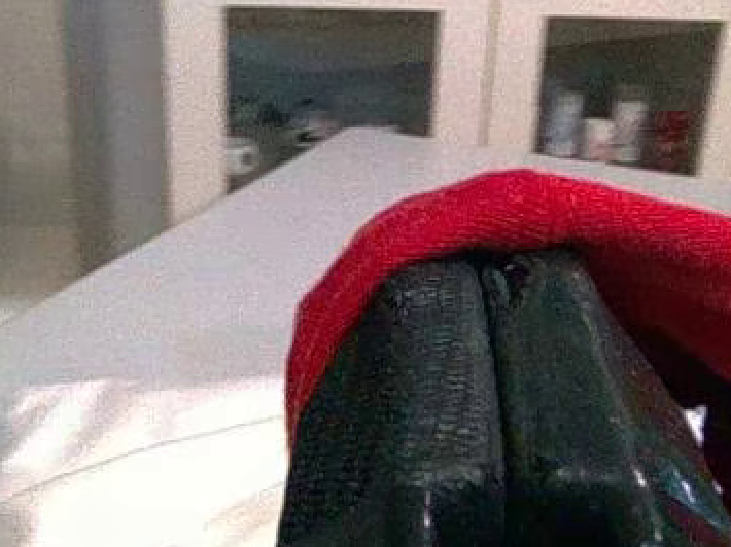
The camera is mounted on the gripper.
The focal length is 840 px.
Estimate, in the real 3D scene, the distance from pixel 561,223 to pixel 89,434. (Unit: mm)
Close to 249 millimeters.
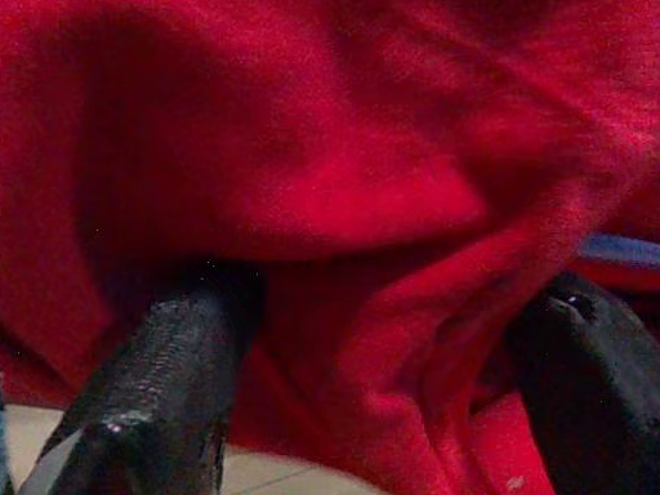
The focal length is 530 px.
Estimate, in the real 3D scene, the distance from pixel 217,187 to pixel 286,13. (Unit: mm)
Close to 25 millimeters.
